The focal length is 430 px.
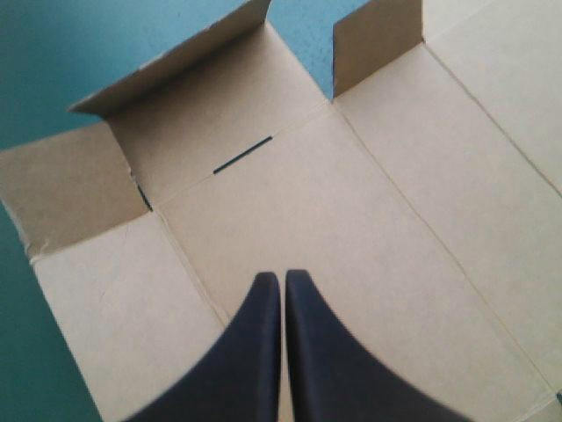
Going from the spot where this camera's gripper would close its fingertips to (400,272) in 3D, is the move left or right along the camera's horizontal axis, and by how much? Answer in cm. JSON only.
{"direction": "right", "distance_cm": 9.3}

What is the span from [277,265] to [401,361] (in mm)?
114

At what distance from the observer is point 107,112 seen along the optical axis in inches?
14.89

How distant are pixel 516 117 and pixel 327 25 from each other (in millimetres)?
179

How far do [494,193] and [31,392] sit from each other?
390 millimetres

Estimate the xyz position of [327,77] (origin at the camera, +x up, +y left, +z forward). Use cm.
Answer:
(9.8, -4.4, 38.1)

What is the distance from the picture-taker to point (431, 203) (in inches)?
13.56

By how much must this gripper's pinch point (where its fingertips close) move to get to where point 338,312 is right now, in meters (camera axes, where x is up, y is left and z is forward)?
(-0.062, -0.045, 0.210)

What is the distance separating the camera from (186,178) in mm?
370

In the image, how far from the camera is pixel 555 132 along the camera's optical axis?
35.0 cm

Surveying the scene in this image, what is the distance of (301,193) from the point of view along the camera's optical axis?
1.168 feet

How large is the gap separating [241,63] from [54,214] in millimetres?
207

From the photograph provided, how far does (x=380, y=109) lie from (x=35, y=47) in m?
0.329

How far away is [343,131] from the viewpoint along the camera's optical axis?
36.7 cm

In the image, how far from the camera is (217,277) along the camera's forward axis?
34.5cm

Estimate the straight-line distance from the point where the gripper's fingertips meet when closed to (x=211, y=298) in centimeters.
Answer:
23.4

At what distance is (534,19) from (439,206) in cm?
18.8

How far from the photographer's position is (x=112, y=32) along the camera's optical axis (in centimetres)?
41.5

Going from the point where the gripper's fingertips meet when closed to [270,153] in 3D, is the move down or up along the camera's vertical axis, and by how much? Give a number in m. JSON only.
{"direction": "up", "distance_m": 0.062}

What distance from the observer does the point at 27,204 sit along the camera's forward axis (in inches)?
14.73

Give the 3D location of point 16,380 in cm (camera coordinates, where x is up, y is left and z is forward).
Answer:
(-14.8, 20.3, 34.1)

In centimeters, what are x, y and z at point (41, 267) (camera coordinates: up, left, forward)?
(-6.4, 19.3, 36.0)
